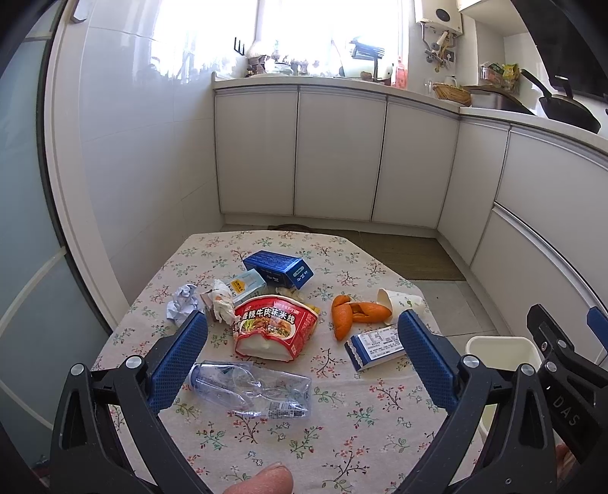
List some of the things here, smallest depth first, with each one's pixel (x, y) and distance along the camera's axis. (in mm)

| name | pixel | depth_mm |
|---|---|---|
| clear plastic bottle | [245, 388] | 279 |
| red instant noodle bowl | [269, 326] | 311 |
| blue and white box | [367, 349] | 326 |
| crumpled white paper | [184, 301] | 340 |
| crumpled white paper | [223, 307] | 350 |
| white paper cup | [398, 302] | 385 |
| dark blue box | [276, 269] | 422 |
| wicker basket | [442, 91] | 855 |

